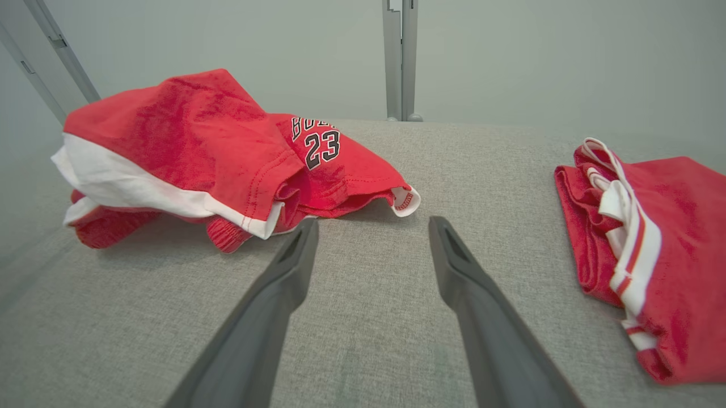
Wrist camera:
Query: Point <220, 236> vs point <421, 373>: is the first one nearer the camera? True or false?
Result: false
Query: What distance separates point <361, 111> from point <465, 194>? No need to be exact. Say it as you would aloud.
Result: five hundred twenty-seven millimetres
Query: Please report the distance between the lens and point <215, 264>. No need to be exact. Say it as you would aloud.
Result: one hundred ninety-eight millimetres
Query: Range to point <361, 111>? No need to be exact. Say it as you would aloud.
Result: seven hundred five millimetres
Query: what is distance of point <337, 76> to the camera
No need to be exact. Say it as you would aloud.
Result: six hundred sixty-three millimetres
